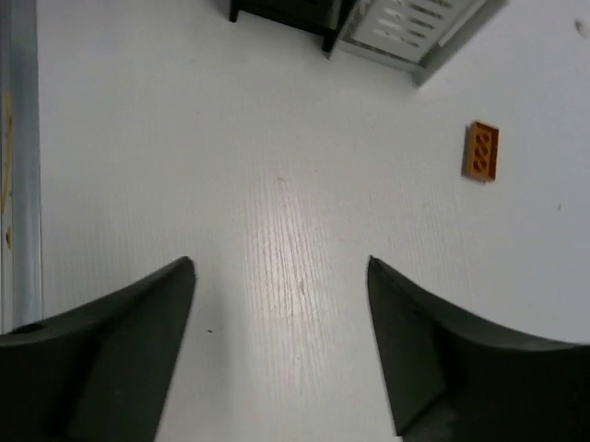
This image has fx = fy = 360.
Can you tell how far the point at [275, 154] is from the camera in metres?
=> 0.349
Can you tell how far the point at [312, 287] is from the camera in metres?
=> 0.333
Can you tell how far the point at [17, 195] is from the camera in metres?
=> 0.295
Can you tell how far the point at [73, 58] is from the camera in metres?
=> 0.322
